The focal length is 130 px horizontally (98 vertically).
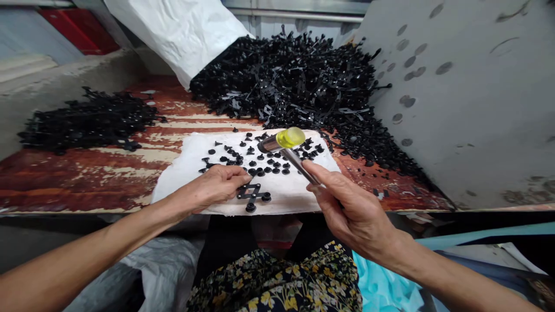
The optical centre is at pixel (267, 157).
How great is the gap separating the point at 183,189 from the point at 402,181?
16.05 inches

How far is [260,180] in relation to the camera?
0.260 meters

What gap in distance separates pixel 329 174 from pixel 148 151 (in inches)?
15.81

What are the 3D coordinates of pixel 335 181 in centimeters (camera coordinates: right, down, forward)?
(6.7, 3.1, 13.3)

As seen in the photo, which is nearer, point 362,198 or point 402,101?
point 362,198

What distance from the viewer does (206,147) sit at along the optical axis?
12.23 inches

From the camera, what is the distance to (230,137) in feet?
1.103

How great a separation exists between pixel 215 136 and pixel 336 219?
32.5 cm

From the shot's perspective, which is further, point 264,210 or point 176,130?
point 176,130

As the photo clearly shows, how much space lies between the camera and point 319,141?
335mm

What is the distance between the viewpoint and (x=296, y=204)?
233 millimetres

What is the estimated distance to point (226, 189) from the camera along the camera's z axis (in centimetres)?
17.4

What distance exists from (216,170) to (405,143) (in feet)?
1.455

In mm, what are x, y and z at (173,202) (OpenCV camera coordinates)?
(-102, 65, 146)

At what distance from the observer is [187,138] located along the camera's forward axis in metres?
0.342

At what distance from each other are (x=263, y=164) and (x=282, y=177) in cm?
5.4

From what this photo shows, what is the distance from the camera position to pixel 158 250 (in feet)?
1.399

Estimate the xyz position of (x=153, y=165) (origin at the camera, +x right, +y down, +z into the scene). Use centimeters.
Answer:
(-25.2, 2.5, 29.8)

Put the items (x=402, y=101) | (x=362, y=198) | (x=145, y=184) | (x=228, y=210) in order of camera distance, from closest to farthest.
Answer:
(x=362, y=198) → (x=228, y=210) → (x=145, y=184) → (x=402, y=101)

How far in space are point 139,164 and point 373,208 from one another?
1.383 ft

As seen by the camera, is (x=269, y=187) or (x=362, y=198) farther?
(x=269, y=187)

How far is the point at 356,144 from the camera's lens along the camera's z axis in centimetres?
35.0

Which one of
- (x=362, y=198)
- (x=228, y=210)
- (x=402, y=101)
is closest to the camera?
(x=362, y=198)
